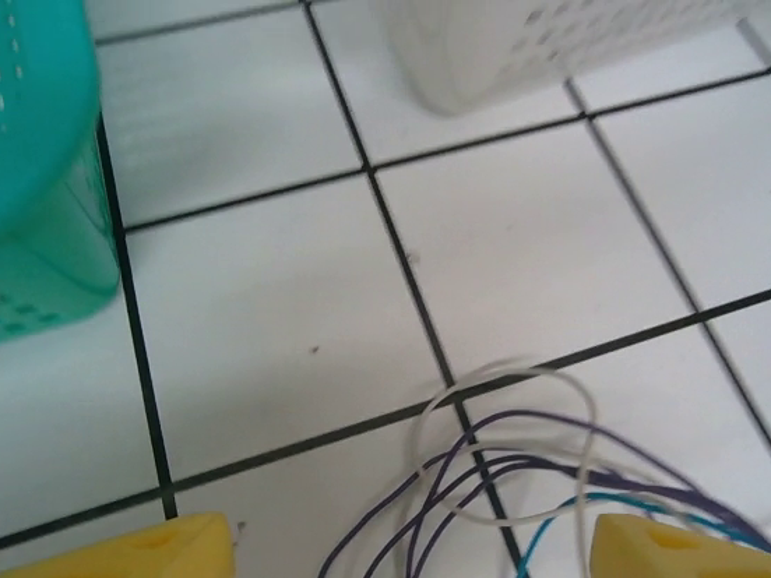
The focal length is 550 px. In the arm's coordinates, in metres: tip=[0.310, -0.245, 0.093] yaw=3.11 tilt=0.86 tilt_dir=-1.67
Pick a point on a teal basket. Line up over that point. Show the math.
Teal basket: at (38, 261)
Spot straight below the gripper: (388, 551)
Offset right in the image ≈ -0.092 m
Offset up in the image ≈ 0.066 m
Image right, in the arm's axes = (cos(yaw), sin(yaw)) = (cos(3.11), sin(3.11)) = (-1.000, 0.032)
Image up, in the arm's axes = (-sin(yaw), cos(yaw)) = (-0.032, -1.000)
Move = offset right × image right + offset up × image up = -0.092 × (-1.000, 0.032) + 0.066 × (-0.032, -1.000) = (0.090, -0.069) m
New position = tip + move = (0.310, -0.245) + (0.090, -0.069) = (0.400, -0.314) m
Distance to move = √(0.090² + (-0.069)²) = 0.113 m
Lined up already (within 0.02 m)? 0.113 ≥ 0.02, so no
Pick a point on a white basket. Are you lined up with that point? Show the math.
White basket: at (470, 52)
Spot straight below the gripper: (388, 551)
Offset right in the image ≈ 0.023 m
Offset up in the image ≈ 0.154 m
Image right, in the arm's axes = (cos(yaw), sin(yaw)) = (cos(3.11), sin(3.11)) = (-1.000, 0.032)
Image up, in the arm's axes = (-sin(yaw), cos(yaw)) = (-0.032, -1.000)
Move = offset right × image right + offset up × image up = 0.023 × (-1.000, 0.032) + 0.154 × (-0.032, -1.000) = (-0.028, -0.153) m
New position = tip + move = (0.310, -0.245) + (-0.028, -0.153) = (0.282, -0.398) m
Distance to move = √((-0.028)² + (-0.153)²) = 0.156 m
Lined up (within 0.02 m)? 0.156 ≥ 0.02, so no
